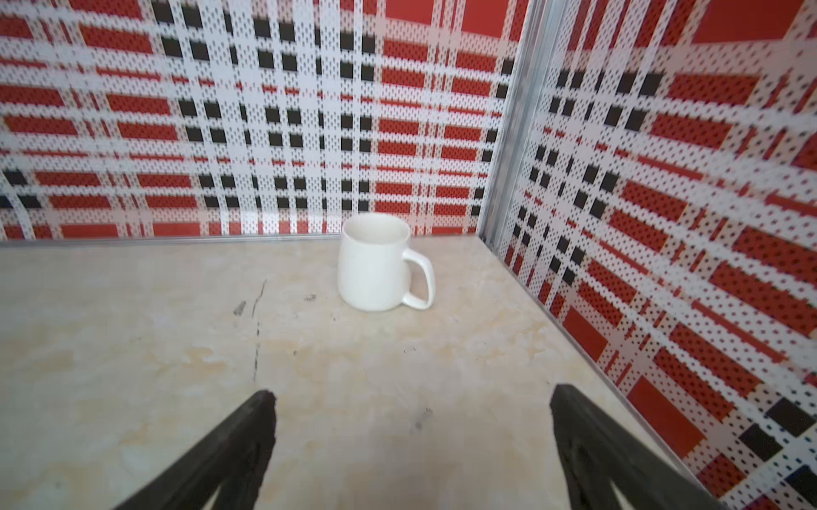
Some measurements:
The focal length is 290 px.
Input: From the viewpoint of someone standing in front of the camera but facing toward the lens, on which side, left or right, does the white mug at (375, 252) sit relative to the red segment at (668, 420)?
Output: right
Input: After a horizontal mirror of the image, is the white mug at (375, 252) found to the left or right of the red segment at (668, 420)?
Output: right
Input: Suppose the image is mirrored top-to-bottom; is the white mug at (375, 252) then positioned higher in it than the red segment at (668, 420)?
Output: no
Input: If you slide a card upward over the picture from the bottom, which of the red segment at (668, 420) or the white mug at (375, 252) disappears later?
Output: the white mug
